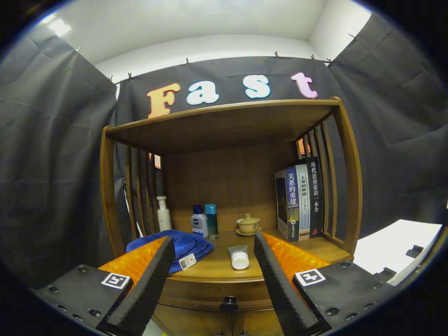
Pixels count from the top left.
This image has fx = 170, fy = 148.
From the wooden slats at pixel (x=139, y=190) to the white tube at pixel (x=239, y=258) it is 359 millimetres.
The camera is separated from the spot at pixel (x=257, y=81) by 1194 millimetres.
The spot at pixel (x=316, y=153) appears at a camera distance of 476 millimetres.
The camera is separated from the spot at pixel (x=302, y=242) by 419 millimetres.
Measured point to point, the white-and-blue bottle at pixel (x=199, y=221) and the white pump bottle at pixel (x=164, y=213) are 131 millimetres apart.
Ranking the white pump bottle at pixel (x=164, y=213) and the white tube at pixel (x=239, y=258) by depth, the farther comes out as the white pump bottle.
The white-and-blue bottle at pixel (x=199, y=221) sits 574 millimetres from the camera.
